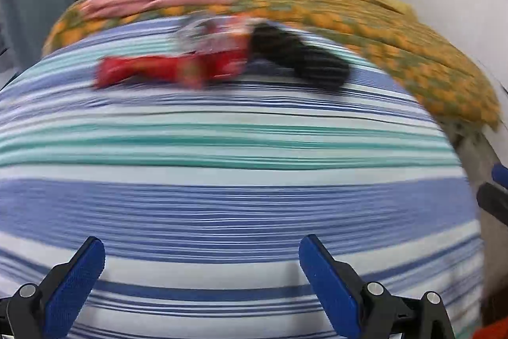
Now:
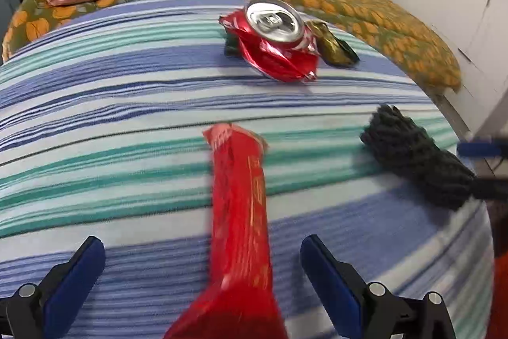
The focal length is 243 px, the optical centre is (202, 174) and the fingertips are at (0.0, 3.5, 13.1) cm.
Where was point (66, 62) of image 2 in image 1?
[75, 66]
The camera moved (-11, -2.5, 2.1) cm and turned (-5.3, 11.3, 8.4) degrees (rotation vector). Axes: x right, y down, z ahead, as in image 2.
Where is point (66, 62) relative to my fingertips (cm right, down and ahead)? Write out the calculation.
Match in image 1: (75, 66)
Lens distortion: too large to triangulate
Depth by eye ≈ 21.2 cm
Right of the camera ≈ -14.6 cm
Down from the camera ≈ -12.1 cm
From the fingertips = (right, down, depth) - fingertips = (-14.6, -12.1, 21.2) - (0.0, 3.5, 13.1) = (-14.6, -15.6, 8.1) cm
Between the fingers? no
